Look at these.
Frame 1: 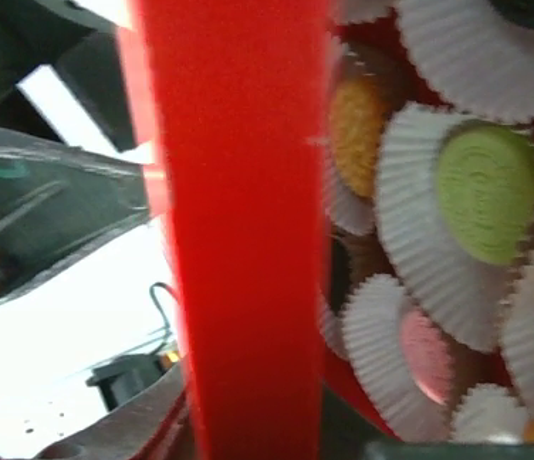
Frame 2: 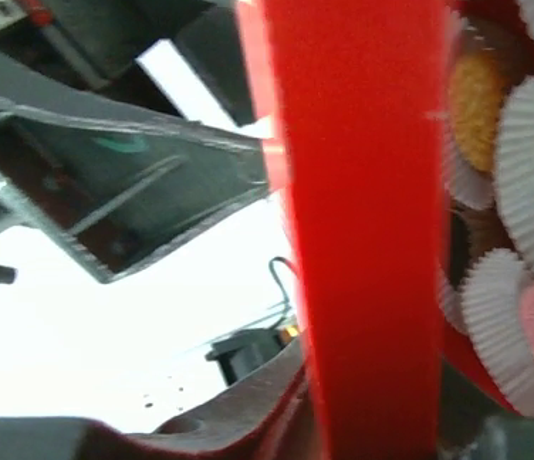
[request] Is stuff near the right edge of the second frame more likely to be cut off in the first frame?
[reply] no
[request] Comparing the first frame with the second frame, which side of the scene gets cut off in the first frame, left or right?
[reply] left
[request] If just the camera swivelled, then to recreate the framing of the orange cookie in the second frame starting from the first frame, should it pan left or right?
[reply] left
